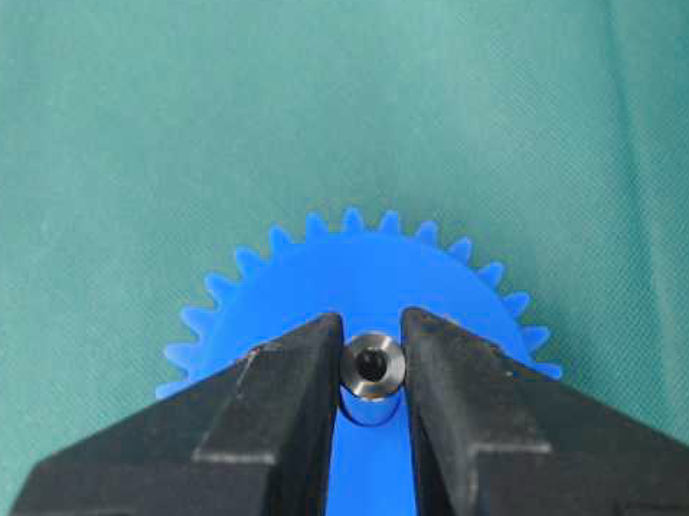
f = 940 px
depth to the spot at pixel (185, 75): 263mm.
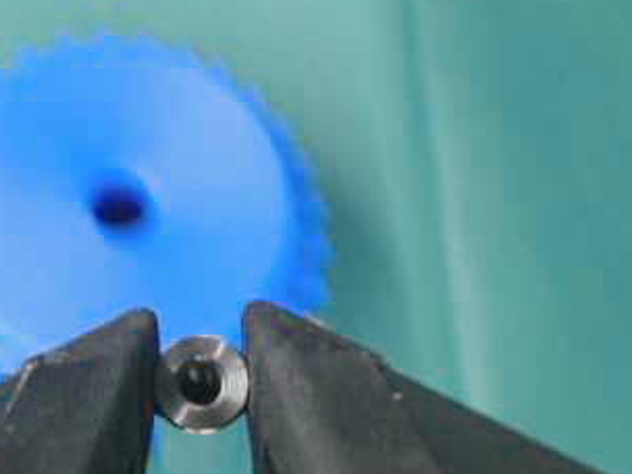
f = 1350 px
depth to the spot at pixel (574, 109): 352mm.
